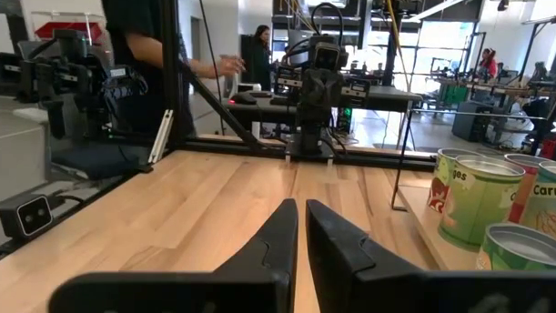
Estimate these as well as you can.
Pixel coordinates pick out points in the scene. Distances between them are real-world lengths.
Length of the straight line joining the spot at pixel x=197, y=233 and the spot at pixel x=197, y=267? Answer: 7.4 cm
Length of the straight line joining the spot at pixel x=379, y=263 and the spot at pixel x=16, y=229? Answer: 49.2 cm
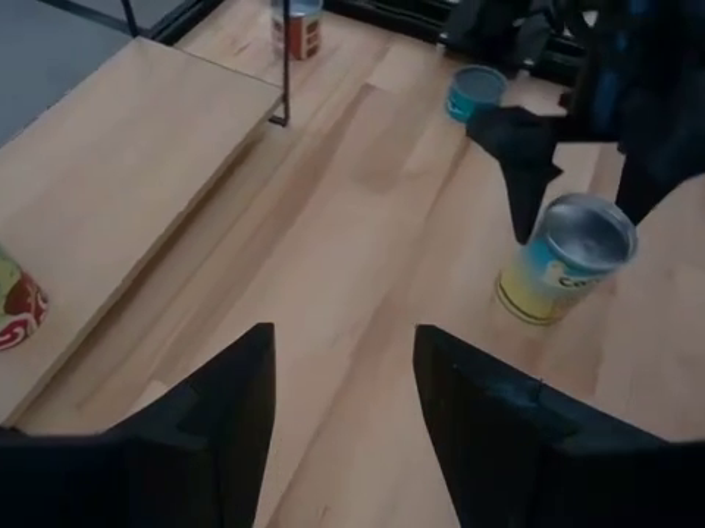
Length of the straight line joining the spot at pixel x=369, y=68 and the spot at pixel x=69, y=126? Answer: 35.8 cm
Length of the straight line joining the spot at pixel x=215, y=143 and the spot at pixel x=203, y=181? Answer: 4.9 cm
